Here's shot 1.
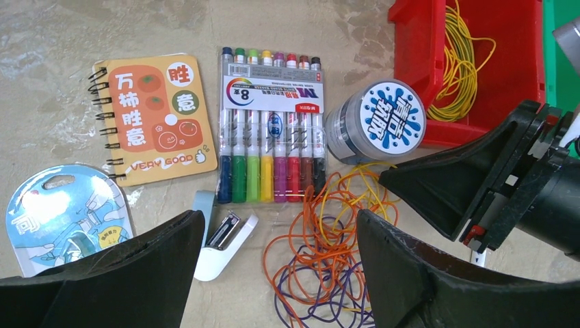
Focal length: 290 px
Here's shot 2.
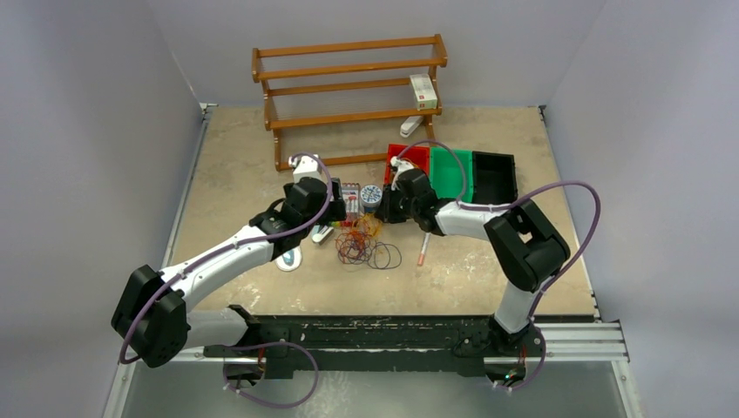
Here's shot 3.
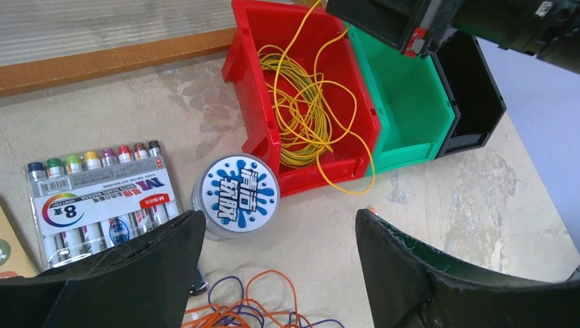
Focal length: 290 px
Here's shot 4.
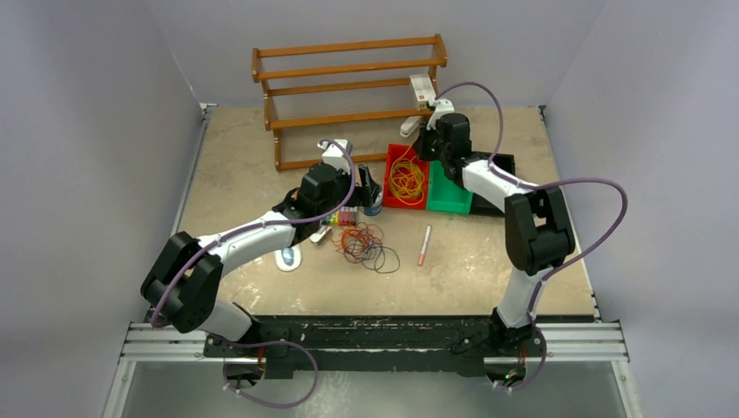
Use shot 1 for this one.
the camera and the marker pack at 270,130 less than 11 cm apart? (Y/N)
N

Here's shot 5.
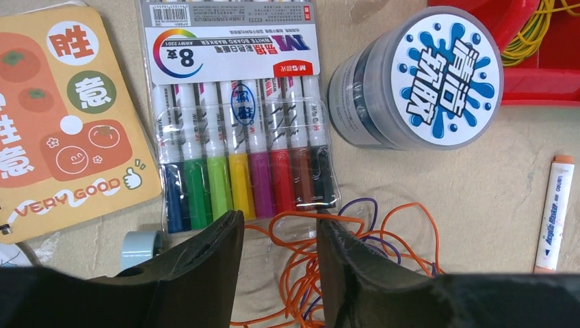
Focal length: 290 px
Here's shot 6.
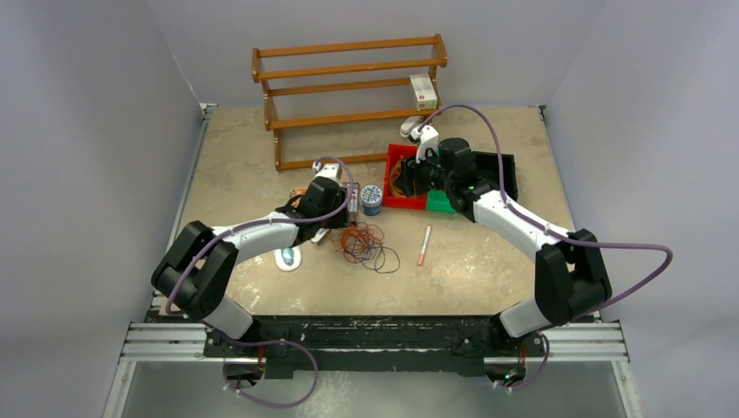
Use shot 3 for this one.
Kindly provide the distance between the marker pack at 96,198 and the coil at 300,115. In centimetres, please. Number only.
20.4

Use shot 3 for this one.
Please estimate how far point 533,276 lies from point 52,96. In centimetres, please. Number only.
65.8

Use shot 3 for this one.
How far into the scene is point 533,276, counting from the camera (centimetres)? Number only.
45.4

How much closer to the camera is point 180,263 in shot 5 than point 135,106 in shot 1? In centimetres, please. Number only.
16.0

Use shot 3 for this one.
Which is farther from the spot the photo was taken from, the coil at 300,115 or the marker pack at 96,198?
coil

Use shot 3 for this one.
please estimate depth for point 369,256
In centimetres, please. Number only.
12.2

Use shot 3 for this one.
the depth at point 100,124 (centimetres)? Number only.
25.7

